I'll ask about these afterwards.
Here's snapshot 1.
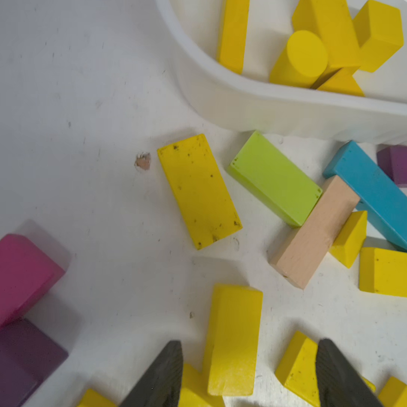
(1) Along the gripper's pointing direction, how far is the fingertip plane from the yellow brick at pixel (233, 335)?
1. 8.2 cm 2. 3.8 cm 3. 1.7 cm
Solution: 2. 3.8 cm
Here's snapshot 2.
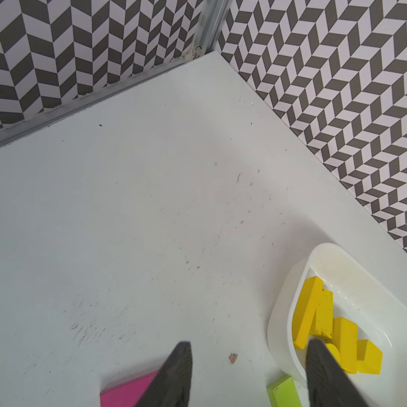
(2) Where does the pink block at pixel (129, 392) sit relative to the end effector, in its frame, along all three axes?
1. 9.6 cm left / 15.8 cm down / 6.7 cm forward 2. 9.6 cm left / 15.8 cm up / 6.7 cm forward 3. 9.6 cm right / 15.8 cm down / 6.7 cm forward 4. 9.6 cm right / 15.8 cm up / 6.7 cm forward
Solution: 1. 9.6 cm left / 15.8 cm down / 6.7 cm forward
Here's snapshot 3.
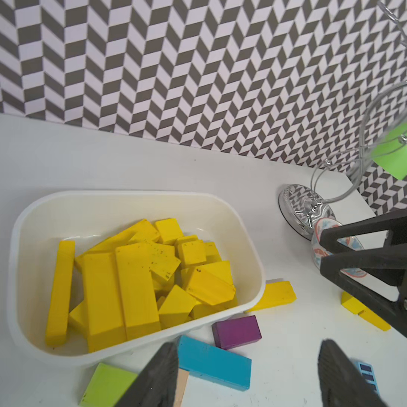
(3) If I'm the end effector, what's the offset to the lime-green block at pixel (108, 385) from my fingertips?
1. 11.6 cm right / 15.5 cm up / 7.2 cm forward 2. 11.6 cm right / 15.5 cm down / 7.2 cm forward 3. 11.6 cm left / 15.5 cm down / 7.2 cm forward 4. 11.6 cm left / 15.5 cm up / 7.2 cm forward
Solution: 3. 11.6 cm left / 15.5 cm down / 7.2 cm forward
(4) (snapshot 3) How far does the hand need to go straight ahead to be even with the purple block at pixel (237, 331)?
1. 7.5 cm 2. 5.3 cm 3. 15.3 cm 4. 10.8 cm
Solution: 3. 15.3 cm
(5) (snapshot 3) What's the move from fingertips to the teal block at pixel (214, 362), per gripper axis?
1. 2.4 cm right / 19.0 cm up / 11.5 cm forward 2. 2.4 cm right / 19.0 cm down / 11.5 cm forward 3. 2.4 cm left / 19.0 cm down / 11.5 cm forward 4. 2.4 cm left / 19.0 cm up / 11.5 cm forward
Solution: 3. 2.4 cm left / 19.0 cm down / 11.5 cm forward
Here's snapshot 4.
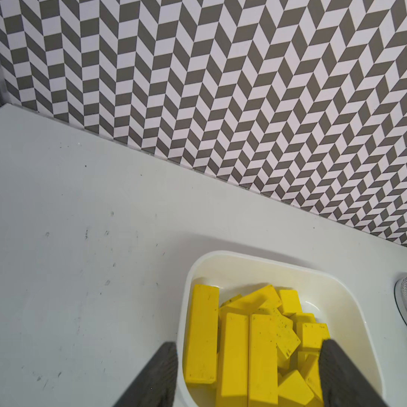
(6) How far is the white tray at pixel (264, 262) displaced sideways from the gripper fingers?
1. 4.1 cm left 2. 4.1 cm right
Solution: 2. 4.1 cm right
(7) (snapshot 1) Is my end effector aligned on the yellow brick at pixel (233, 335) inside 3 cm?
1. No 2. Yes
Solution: 1. No
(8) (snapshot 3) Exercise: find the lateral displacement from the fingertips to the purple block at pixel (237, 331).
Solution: 0.3 cm right
